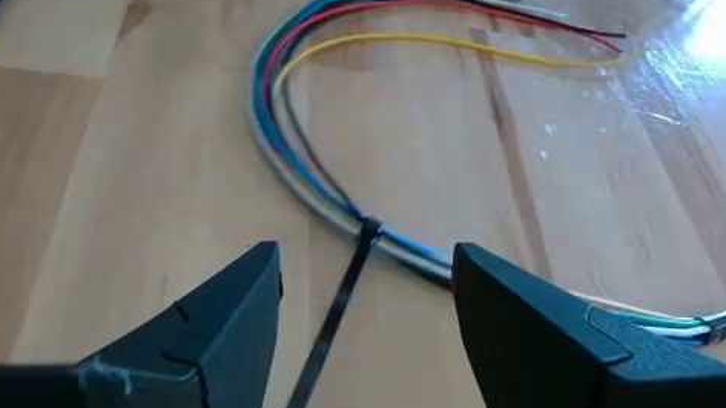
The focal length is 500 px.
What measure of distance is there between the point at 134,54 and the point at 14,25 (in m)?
0.05

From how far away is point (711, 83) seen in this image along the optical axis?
0.30m

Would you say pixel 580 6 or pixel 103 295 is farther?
pixel 580 6

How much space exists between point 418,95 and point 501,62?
0.196 ft

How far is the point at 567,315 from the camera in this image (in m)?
0.07

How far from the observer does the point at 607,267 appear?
0.21 metres

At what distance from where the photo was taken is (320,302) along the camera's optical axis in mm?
170

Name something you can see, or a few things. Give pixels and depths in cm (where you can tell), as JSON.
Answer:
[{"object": "black ziptie", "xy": [332, 310], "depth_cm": 16.9}, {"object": "cables", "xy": [269, 78]}]

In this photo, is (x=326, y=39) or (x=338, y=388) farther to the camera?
(x=326, y=39)

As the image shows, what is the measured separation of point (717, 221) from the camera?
24.0cm

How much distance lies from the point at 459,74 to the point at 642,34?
0.476 ft

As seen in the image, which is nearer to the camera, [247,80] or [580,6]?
[247,80]

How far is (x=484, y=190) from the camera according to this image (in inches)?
8.46

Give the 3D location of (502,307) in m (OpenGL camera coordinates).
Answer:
(0.023, -0.017, -0.084)

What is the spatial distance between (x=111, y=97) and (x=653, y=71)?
0.29 m

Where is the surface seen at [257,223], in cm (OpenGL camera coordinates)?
(-3.9, -0.7, -17.9)

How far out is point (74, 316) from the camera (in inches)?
5.76

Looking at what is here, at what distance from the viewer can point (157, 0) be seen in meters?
0.23
